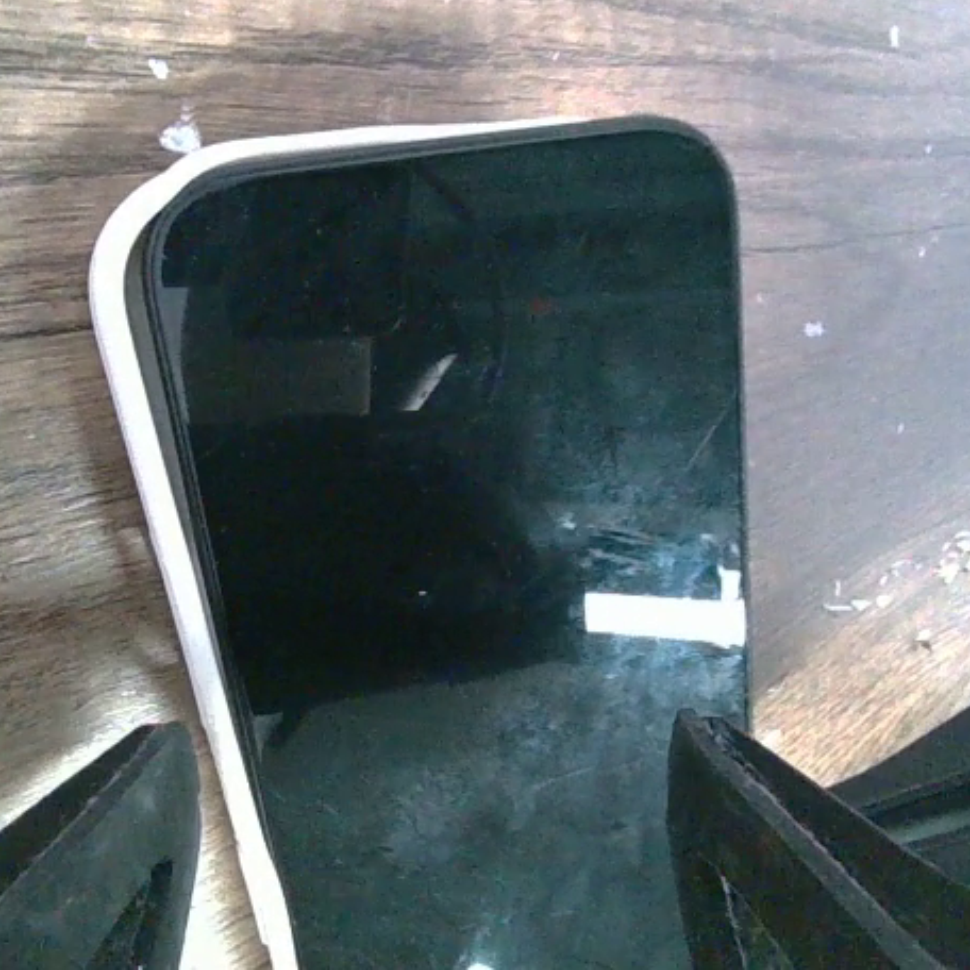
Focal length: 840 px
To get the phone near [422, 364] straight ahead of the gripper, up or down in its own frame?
up
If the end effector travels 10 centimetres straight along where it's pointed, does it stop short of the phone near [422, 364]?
nope
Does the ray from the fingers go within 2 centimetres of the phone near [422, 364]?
nope
